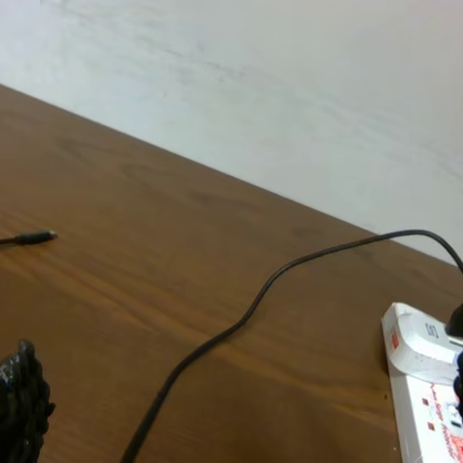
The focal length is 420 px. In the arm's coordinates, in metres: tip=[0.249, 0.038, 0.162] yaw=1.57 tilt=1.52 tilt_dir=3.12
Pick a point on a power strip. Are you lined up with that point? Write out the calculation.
Power strip: pixel (421, 351)
Going straight down, the gripper lands: below the picture
Offset right in the picture ~ 0.180 m
Offset up in the picture ~ 0.174 m
Picture right, in the arm's axes = (cos(yaw), sin(yaw)) = (cos(1.57), sin(1.57)) = (0.001, 1.000)
Picture up, in the arm's axes = (-sin(yaw), cos(yaw)) = (-1.000, 0.001)
Move = offset right * picture right + offset up * picture up = 0.180 * (0.001, 1.000) + 0.174 * (-1.000, 0.001) = (-0.174, 0.180) m
New position = tip + move = (0.249, 0.038) + (-0.174, 0.180) = (0.075, 0.218) m
Distance to move = sqrt((-0.174)**2 + 0.180**2) = 0.250 m
Lined up (within 0.02 m)? 0.250 >= 0.02, so no
